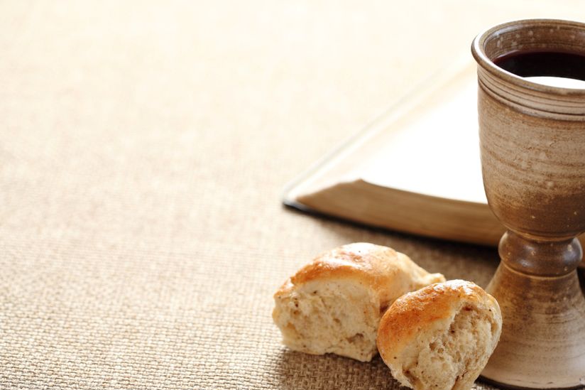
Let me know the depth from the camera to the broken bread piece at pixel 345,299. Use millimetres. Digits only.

584

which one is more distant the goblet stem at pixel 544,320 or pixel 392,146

pixel 392,146

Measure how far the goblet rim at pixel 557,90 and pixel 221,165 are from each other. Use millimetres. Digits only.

318

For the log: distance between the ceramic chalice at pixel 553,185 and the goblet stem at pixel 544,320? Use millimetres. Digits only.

80

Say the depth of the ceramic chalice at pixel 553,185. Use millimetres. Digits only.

541

